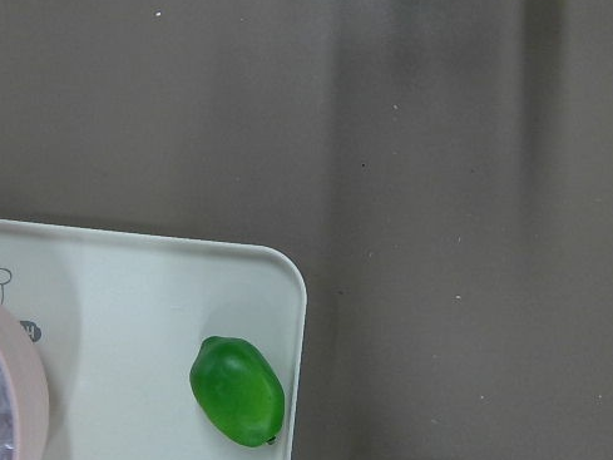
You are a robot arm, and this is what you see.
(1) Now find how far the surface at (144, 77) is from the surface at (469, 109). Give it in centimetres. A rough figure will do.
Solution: 23 cm
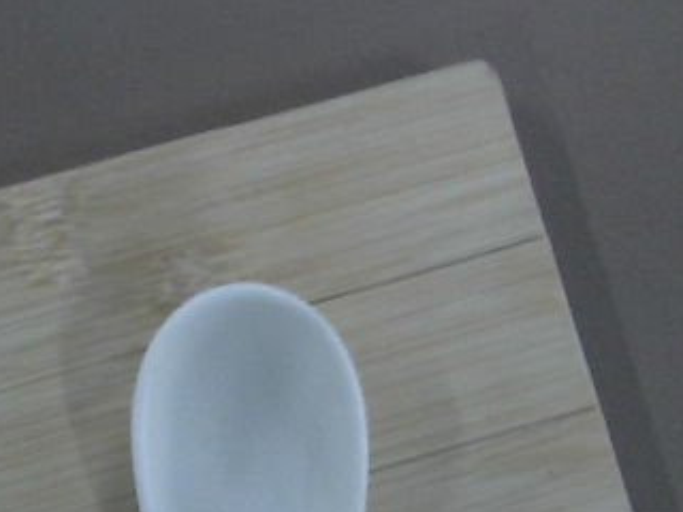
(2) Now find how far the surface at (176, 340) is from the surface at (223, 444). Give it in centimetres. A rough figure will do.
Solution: 2 cm
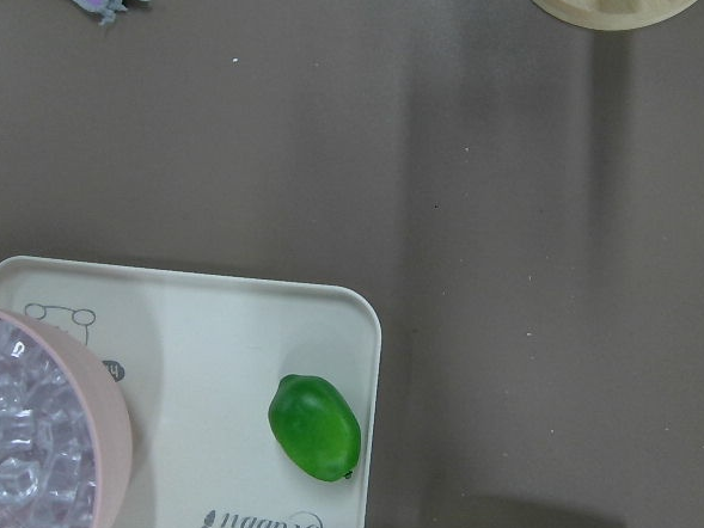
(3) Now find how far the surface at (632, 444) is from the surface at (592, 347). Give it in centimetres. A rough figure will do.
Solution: 7 cm
